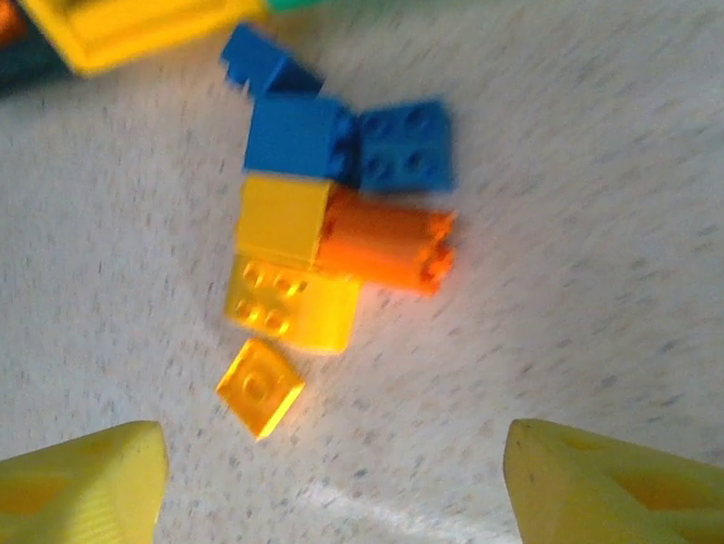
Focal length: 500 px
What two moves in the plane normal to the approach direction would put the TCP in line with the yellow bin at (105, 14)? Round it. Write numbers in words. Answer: left eleven centimetres, then up seven centimetres
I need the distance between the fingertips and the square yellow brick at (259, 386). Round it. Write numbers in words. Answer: thirteen centimetres
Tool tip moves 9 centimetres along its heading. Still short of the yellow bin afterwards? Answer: yes
